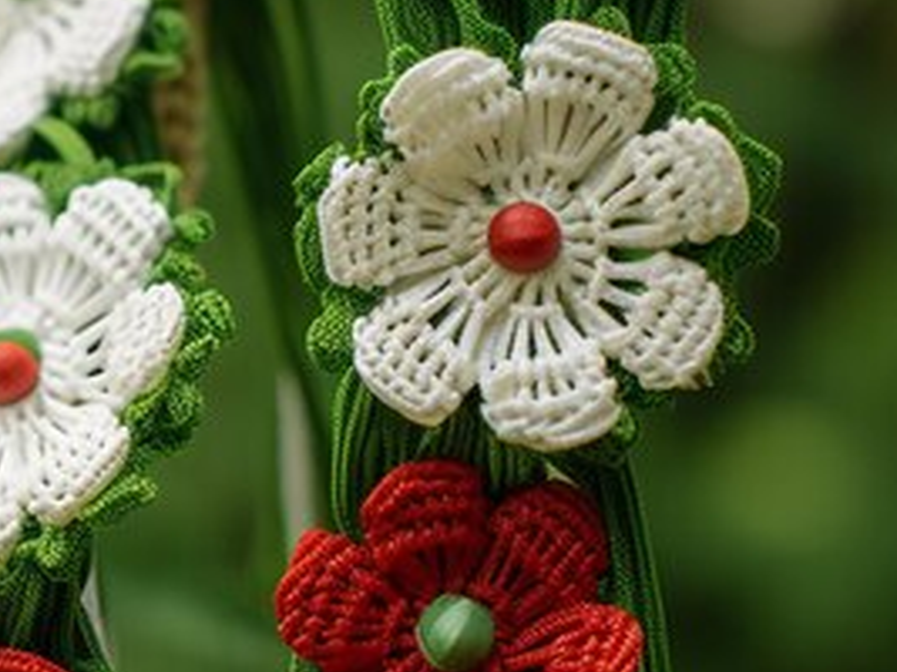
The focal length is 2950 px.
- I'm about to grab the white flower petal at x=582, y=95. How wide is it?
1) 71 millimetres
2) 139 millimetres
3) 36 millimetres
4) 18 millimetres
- 4
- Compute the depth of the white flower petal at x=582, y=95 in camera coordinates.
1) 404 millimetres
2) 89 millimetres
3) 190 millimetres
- 1
